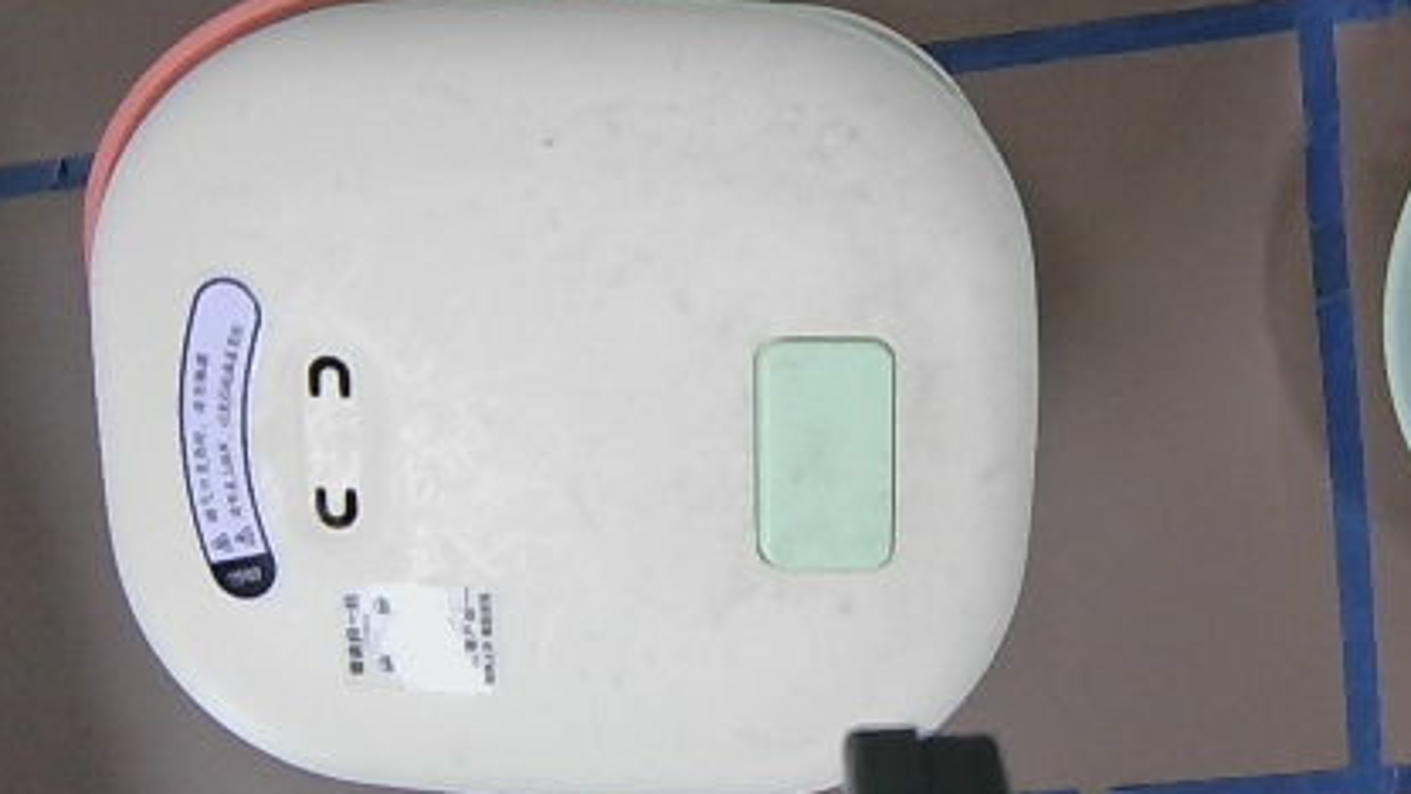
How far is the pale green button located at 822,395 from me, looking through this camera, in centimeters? about 29.0 cm
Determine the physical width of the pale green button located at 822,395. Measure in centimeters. about 2.5 cm
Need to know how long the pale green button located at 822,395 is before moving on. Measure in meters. about 0.044 m
